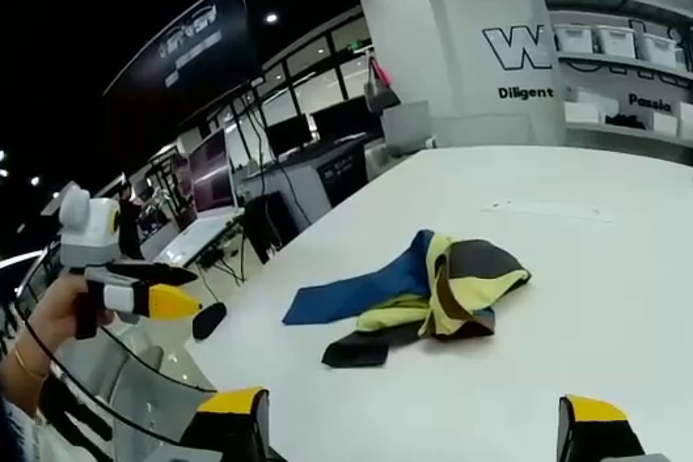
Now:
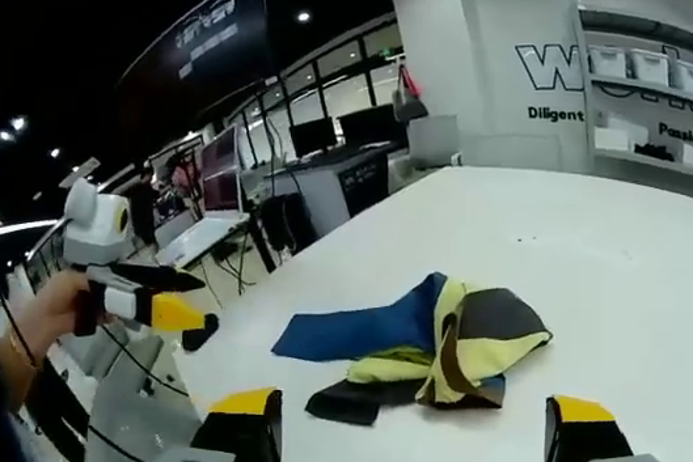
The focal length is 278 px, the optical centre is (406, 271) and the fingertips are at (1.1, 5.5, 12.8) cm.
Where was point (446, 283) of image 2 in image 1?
[433, 237]
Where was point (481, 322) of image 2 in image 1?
[466, 265]
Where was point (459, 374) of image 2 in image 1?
[455, 304]
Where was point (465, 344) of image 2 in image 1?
[456, 282]
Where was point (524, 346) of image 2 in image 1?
[506, 282]
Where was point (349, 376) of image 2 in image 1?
[358, 327]
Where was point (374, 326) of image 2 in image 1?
[373, 285]
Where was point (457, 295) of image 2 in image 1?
[444, 244]
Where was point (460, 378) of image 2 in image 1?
[457, 307]
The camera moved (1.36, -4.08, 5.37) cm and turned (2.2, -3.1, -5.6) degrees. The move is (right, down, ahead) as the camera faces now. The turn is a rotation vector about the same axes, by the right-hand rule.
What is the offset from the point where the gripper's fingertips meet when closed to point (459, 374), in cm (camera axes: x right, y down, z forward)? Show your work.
Same point in image 1: (455, 304)
Lens distortion: too large to triangulate
Depth by eye ≈ 22.5 cm
Right of the camera ≈ 4.6 cm
Down from the camera ≈ 9.0 cm
From the fingertips = (right, down, depth) − fingertips = (4.6, 9.0, 22.5) − (1.1, 5.5, 12.8) = (3.5, 3.5, 9.7) cm
If I closed now, would that point be between the fingertips? no
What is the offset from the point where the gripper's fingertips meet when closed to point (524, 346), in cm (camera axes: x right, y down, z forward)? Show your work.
Same point in image 1: (506, 282)
Lens distortion: too large to triangulate
Depth by eye ≈ 27.3 cm
Right of the camera ≈ 12.8 cm
Down from the camera ≈ 8.1 cm
From the fingertips = (right, down, depth) − fingertips = (12.8, 8.1, 27.3) − (1.1, 5.5, 12.8) = (11.7, 2.6, 14.5) cm
If I closed now, would that point be between the fingertips? no
